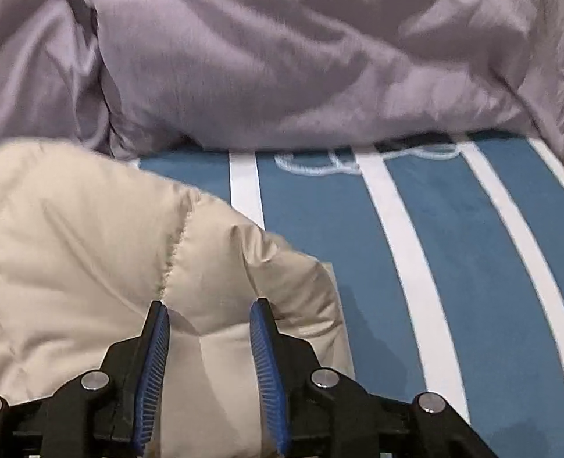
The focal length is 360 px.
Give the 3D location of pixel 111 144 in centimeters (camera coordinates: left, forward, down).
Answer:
(18.6, 35.9, -9.5)

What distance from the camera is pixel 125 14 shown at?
0.823 feet

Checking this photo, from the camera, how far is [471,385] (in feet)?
0.658

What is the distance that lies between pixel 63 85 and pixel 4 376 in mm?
328

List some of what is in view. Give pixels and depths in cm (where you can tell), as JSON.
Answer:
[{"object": "jacket", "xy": [48, 275]}, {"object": "bed cover", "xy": [501, 310], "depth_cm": 23.4}]

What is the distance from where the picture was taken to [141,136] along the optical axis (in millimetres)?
352

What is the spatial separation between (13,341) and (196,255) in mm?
68

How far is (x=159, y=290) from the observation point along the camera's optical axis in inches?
4.31

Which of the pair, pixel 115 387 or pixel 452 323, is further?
pixel 452 323

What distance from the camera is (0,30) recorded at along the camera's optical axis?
0.243 metres

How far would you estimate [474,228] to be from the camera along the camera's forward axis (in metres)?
0.285

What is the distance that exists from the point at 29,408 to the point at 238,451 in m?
0.057

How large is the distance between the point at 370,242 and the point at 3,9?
42.1cm

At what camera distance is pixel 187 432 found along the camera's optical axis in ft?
0.285

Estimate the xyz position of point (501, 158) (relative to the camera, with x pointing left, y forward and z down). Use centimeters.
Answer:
(-25.3, 34.7, -7.6)

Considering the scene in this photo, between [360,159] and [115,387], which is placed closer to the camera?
[115,387]

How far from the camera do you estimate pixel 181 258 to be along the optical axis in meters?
0.110

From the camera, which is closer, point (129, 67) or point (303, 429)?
point (303, 429)
